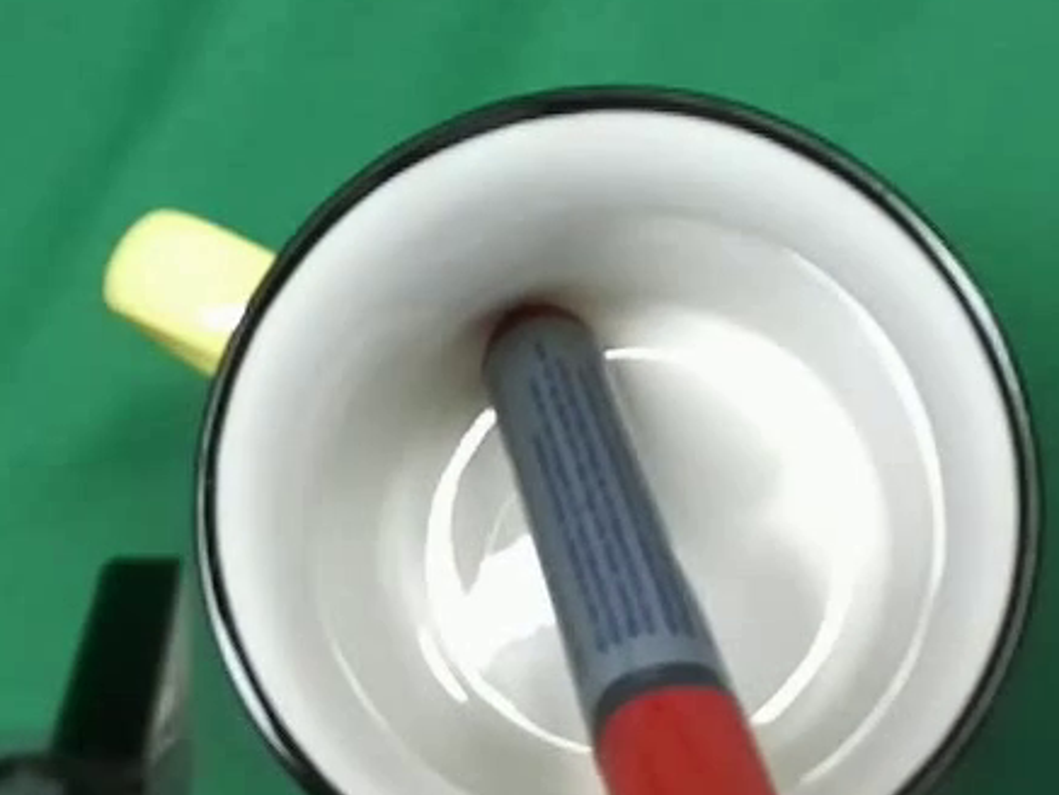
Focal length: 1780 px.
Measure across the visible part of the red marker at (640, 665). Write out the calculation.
True span ≈ 1.5 cm
Edge pixels: (578, 685), (712, 642)
Apparent span = √((712 - 578)² + (685 - 642)²) = 141 px
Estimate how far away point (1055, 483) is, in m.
0.276
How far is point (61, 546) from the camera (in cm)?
30.7
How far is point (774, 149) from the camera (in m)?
0.202
